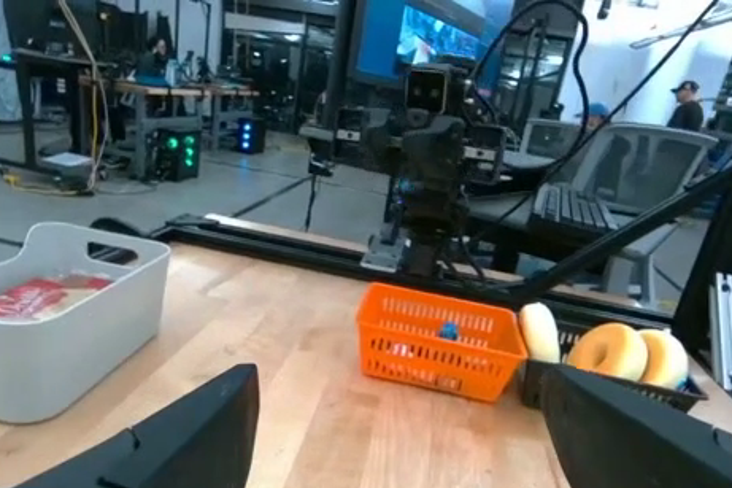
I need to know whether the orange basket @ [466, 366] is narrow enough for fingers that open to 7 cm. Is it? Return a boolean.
false

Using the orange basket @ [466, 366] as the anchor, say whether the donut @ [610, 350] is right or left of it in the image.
right

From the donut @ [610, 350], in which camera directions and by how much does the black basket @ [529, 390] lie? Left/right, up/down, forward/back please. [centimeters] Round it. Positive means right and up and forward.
[-8, -3, -1]

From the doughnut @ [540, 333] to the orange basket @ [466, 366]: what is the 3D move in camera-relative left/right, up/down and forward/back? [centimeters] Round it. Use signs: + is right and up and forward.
[-7, -3, -1]

